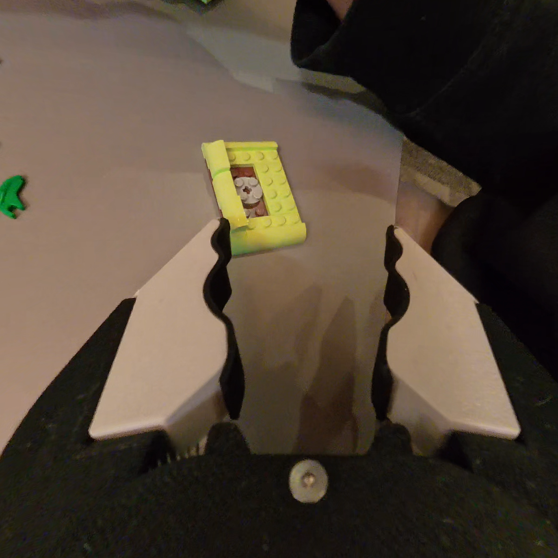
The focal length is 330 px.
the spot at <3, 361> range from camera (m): 0.129
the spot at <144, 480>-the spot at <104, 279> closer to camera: spot at <144, 480>
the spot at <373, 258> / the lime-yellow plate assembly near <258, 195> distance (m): 0.076
